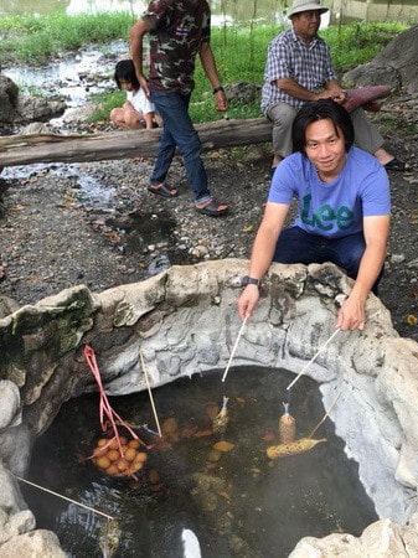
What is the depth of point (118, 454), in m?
2.60
